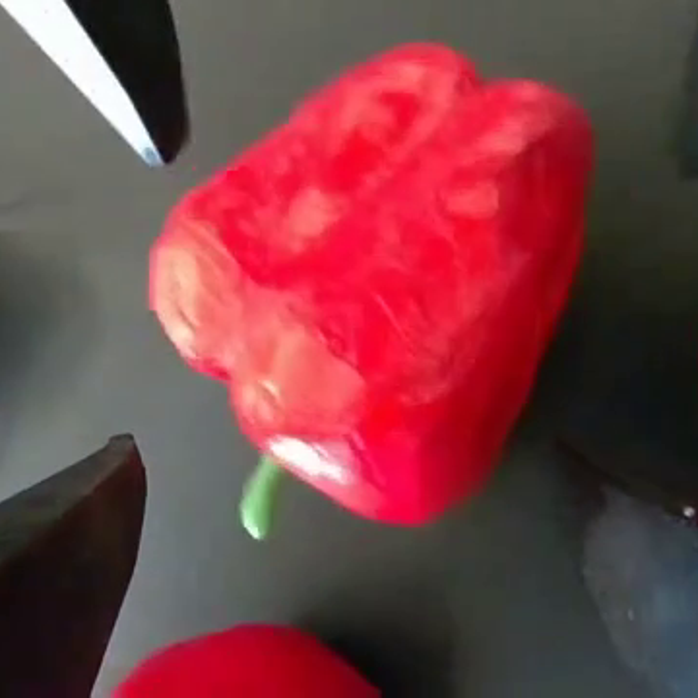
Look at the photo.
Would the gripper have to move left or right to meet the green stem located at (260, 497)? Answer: The answer is left.
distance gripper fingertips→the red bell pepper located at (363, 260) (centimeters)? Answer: 4.4 centimeters, roughly.
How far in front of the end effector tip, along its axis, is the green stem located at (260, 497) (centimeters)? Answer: Approx. 3.2 centimeters.
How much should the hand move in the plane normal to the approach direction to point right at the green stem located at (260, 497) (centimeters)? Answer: You'd move 1.8 centimeters left and 2.7 centimeters down.
